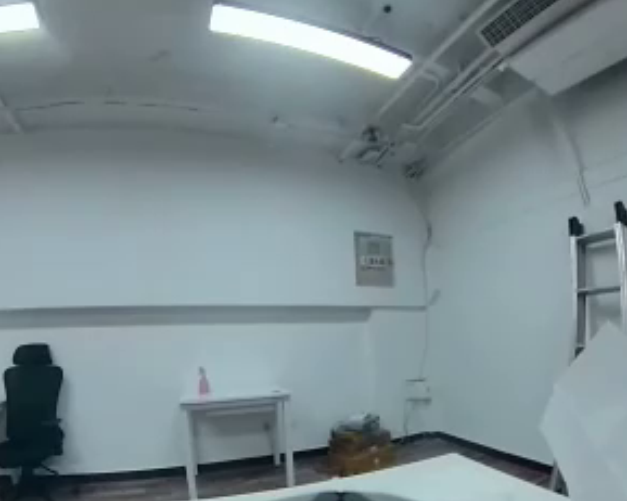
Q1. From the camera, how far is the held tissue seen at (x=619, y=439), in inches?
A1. 6.3 inches.

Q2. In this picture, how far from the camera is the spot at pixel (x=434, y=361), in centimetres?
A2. 287.7 centimetres.

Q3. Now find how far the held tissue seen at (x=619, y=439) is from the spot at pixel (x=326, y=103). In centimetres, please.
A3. 288.8 centimetres.

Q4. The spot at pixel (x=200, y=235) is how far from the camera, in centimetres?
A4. 253.7 centimetres.

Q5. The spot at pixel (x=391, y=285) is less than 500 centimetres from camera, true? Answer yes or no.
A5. Yes.

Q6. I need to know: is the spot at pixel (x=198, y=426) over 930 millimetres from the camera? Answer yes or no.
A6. Yes.

